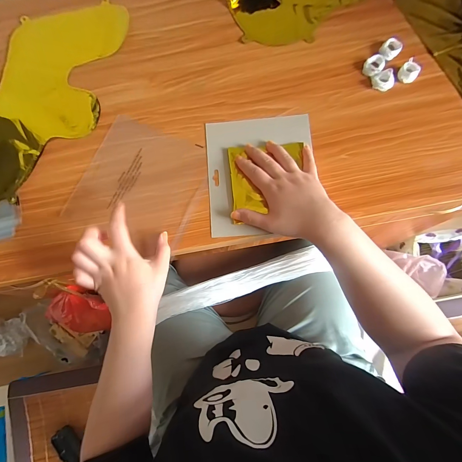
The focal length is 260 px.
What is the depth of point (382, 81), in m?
0.398
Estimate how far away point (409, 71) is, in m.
0.397
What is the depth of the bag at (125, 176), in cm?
40.8
